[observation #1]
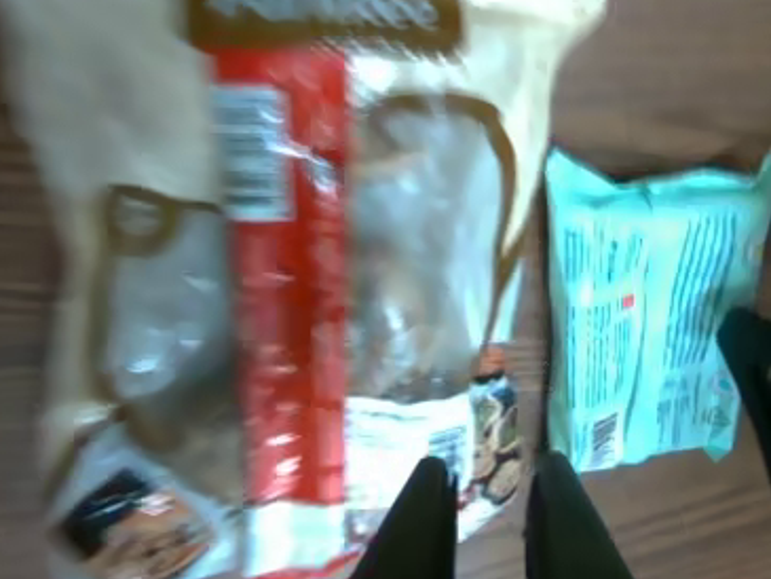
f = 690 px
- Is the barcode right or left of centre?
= left
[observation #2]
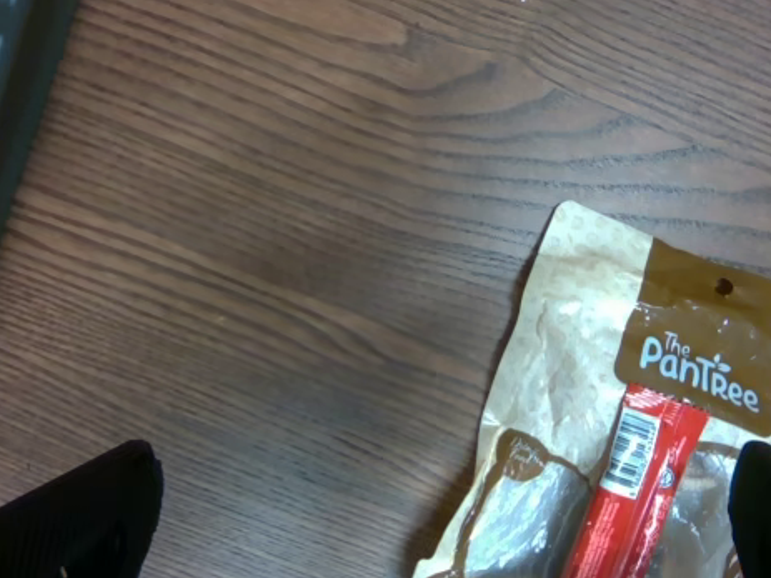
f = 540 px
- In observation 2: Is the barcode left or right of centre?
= right
